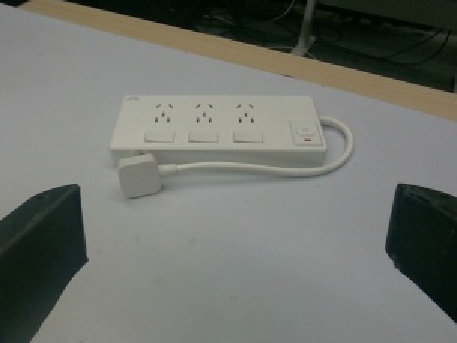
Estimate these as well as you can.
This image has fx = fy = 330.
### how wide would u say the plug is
Just about 0.035 m.

